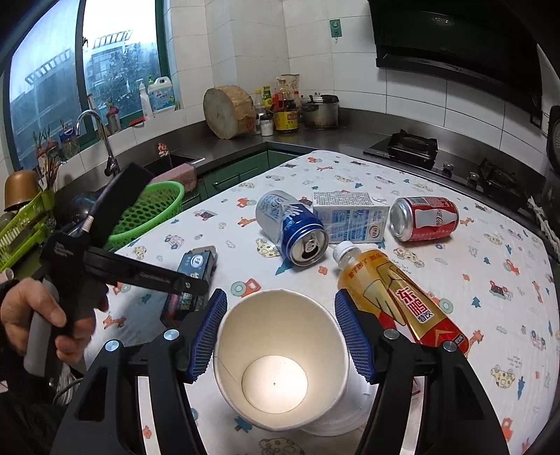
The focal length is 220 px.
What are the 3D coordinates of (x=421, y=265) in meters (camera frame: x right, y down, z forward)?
(0.201, 0.038, 0.255)

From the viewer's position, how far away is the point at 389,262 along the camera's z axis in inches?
7.36

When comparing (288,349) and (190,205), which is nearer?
(288,349)

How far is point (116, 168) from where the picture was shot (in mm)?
790

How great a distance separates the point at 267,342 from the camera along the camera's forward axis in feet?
0.384

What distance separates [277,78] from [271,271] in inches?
50.56

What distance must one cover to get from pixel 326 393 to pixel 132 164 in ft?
0.697

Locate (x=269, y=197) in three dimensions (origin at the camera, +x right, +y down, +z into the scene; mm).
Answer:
(-14, -56, 295)

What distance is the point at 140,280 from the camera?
0.137 meters

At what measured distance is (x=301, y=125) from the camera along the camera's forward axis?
1124 mm

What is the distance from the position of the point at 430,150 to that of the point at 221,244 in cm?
84.4

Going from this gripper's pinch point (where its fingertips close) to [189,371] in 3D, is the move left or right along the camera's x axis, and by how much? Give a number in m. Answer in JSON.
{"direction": "left", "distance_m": 0.031}

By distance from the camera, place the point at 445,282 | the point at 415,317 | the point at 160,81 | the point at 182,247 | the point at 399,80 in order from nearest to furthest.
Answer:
the point at 415,317
the point at 445,282
the point at 182,247
the point at 399,80
the point at 160,81

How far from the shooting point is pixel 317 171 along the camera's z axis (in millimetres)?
536

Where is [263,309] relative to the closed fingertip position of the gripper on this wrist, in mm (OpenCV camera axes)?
(-9, 1, -19)

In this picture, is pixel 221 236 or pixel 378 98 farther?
pixel 378 98

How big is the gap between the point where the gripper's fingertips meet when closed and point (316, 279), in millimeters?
142

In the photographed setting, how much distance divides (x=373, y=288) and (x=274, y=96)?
106.7cm

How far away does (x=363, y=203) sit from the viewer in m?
0.271

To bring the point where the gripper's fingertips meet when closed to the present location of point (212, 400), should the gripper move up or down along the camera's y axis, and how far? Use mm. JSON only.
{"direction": "down", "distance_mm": 116}

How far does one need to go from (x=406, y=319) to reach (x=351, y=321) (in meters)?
0.088

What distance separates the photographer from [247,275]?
0.279m

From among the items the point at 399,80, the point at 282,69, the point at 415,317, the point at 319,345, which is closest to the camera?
the point at 319,345

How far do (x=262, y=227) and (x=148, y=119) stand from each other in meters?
1.099

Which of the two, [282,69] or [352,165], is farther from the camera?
[282,69]

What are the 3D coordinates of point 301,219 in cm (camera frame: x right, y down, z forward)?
(2.6, -2.2, 25.1)

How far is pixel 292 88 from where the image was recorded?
113.3cm
